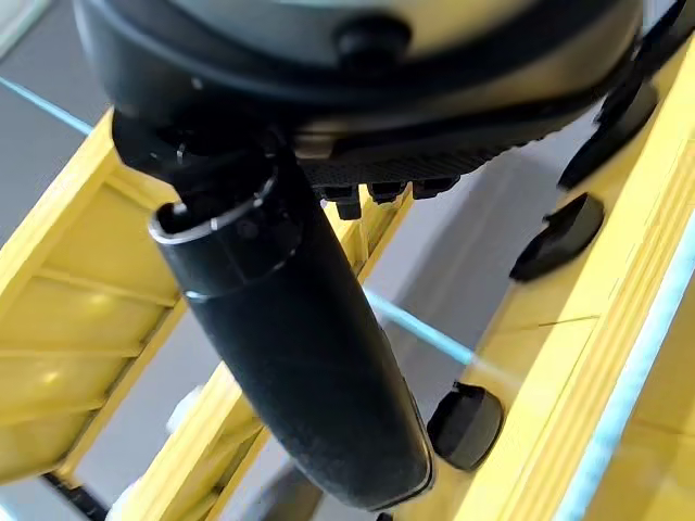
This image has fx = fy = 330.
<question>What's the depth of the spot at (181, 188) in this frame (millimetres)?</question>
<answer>56 mm or so.</answer>
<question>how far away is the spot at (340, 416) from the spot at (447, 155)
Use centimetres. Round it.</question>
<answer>I get 6 cm.</answer>
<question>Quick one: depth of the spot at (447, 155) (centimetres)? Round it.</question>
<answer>I'd say 6 cm.</answer>
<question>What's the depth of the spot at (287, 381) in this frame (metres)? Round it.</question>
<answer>Around 0.06 m.</answer>
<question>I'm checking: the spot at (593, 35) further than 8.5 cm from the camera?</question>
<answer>Nope.</answer>
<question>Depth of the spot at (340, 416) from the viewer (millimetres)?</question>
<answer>Depth: 69 mm.</answer>
